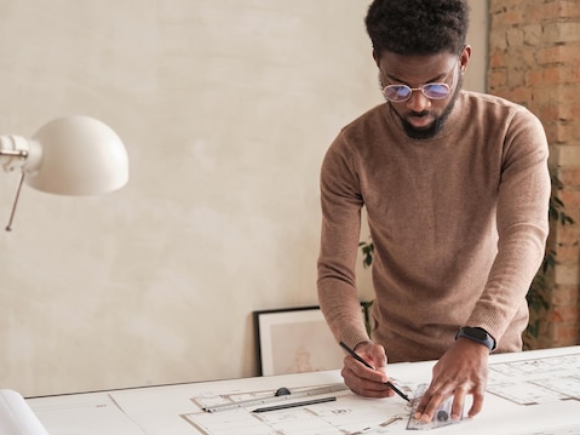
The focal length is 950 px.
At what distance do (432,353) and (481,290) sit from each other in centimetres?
21

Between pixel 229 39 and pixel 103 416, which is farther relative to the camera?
pixel 229 39

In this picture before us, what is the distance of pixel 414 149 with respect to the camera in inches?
98.0

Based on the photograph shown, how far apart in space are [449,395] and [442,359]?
0.11m

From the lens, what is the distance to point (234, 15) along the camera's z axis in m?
4.18

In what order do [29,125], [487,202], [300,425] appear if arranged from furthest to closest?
[29,125] > [487,202] > [300,425]

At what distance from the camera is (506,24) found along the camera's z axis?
14.9 ft

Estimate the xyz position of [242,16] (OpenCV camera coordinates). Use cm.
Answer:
(-21, -89, 420)

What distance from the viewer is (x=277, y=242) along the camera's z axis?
4.35m

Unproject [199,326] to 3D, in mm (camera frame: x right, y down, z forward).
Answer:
(-404, 484, 4228)

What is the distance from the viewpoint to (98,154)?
1190 millimetres

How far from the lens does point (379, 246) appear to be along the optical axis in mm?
2594

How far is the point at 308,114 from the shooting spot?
436 cm

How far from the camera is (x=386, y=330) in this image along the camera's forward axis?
260cm

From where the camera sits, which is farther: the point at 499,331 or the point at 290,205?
the point at 290,205

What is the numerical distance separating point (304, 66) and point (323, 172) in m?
1.86

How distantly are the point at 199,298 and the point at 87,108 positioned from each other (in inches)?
38.0

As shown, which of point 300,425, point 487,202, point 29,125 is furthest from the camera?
point 29,125

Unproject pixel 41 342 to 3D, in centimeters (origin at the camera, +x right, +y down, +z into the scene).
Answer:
(-104, 52, 395)

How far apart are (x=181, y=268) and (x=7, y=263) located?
743mm

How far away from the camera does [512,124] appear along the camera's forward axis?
243 centimetres

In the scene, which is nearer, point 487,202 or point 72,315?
point 487,202

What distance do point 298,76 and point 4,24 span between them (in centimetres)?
131
